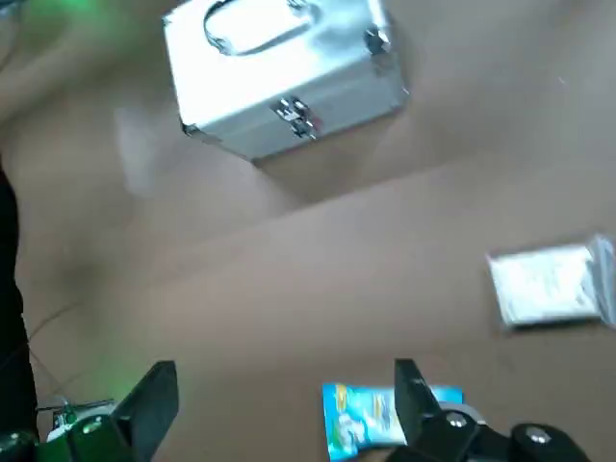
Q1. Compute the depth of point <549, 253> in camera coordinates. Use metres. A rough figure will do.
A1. Maybe 0.41 m.

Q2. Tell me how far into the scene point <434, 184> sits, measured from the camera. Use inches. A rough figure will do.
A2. The depth is 19 in.

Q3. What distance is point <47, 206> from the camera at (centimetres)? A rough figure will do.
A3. 74 cm.

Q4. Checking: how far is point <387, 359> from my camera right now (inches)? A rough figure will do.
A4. Its depth is about 19 in.

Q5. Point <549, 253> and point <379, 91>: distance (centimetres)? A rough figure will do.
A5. About 26 cm apart.

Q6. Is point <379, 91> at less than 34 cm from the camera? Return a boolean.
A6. False

